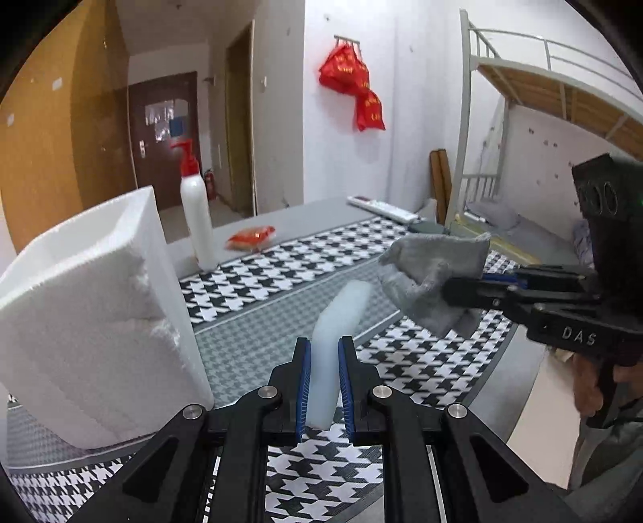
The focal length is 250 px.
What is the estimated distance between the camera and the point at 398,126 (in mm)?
1573

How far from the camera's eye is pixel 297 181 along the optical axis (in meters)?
1.44

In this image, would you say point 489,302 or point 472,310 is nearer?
point 489,302

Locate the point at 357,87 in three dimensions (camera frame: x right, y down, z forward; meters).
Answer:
(0.196, -1.126, 1.117)

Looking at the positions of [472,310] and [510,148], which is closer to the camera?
[472,310]

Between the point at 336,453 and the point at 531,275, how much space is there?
196 mm

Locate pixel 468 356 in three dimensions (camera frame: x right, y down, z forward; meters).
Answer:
(0.158, 0.083, 0.228)

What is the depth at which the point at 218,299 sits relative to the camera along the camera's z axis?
0.995 ft

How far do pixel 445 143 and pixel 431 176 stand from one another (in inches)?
16.33

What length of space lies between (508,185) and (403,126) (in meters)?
1.07

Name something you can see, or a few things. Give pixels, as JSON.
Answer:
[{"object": "foam box", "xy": [93, 322]}]

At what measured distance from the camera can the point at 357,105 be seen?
127.7cm

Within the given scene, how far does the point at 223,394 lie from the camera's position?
0.637 feet

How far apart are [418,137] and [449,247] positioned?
2.12 metres

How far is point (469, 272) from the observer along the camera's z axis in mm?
137

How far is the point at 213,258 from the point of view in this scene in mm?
350

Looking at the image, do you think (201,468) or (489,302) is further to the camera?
(489,302)

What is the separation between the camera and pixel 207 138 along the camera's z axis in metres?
2.93
